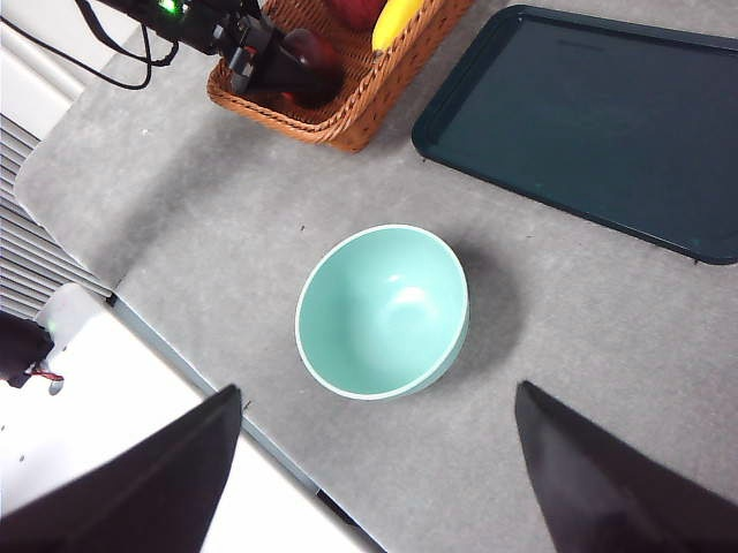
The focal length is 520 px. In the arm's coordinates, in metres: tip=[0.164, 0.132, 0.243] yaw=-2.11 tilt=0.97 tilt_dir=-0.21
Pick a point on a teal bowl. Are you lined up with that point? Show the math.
Teal bowl: pixel (383, 305)
Where the gripper would land if lowered vertically: (542, 504)
Offset right in the picture ≈ -0.090 m
Offset up in the picture ≈ 0.136 m
Picture right, in the arm's axes = (cos(yaw), sin(yaw)) = (cos(-2.11), sin(-2.11)) = (-0.513, -0.858)
Picture up, in the arm's axes = (-sin(yaw), cos(yaw)) = (0.858, -0.513)
Move = offset right × picture right + offset up × picture up = -0.090 × (-0.513, -0.858) + 0.136 × (0.858, -0.513) = (0.163, 0.007) m
Goal = tip + move = (0.164, 0.132) + (0.163, 0.007) = (0.327, 0.139) m
Length of the move = √(0.163² + 0.007²) = 0.163 m
Lined up (within 0.02 m)? 0.163 ≥ 0.02, so no
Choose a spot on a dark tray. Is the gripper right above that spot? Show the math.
Dark tray: pixel (603, 120)
Where the gripper would land if lowered vertically: (542, 504)
Offset right in the picture ≈ 0.083 m
Offset up in the picture ≈ 0.254 m
Picture right, in the arm's axes = (cos(yaw), sin(yaw)) = (cos(-2.11), sin(-2.11)) = (-0.513, -0.858)
Picture up, in the arm's axes = (-sin(yaw), cos(yaw)) = (0.858, -0.513)
Move = offset right × picture right + offset up × picture up = 0.083 × (-0.513, -0.858) + 0.254 × (0.858, -0.513) = (0.175, -0.202) m
Goal = tip + move = (0.164, 0.132) + (0.175, -0.202) = (0.339, -0.070) m
Length of the move = √(0.175² + (-0.202)²) = 0.267 m
Lined up (within 0.02 m)? 0.267 ≥ 0.02, so no
